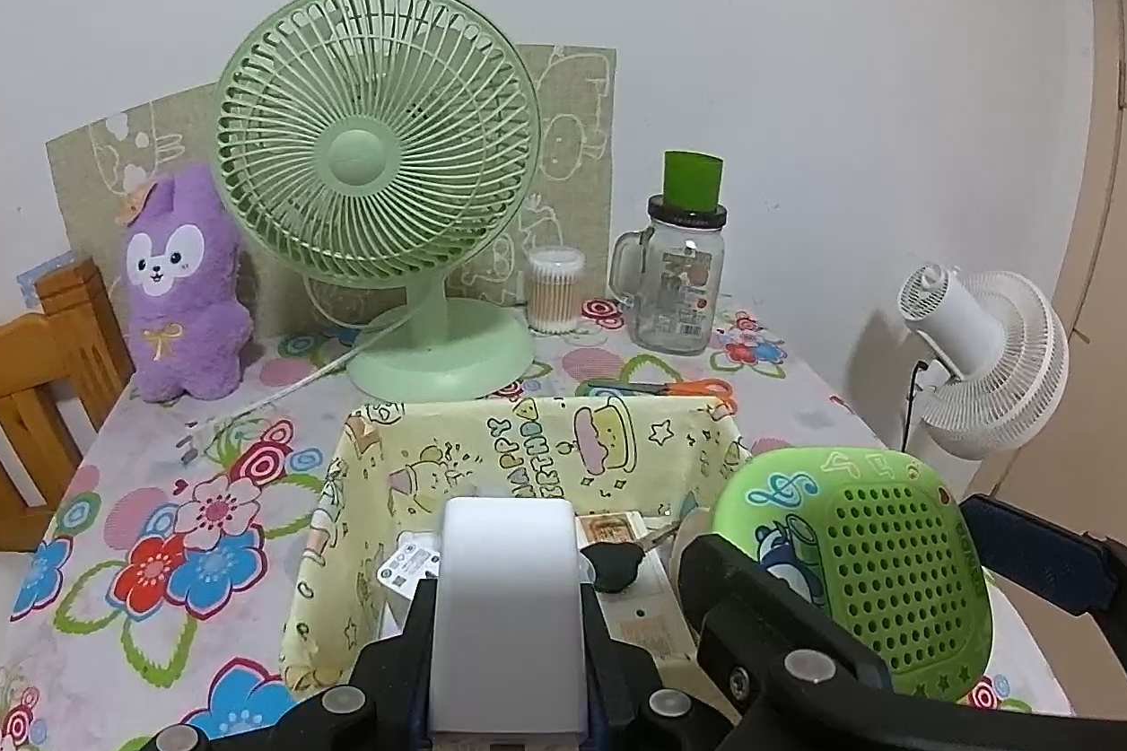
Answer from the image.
**Would the green fan take up less of the picture if it were relocated to the white block @ (505, 616)'s position?**
no

**Trimming the picture strip by strip from its top, does the green fan survive longer than the white block @ (505, 616)?**
no

**If you rotated this photo by 180 degrees, would the white block @ (505, 616) be the lower of the two, compared with the green fan?**
no

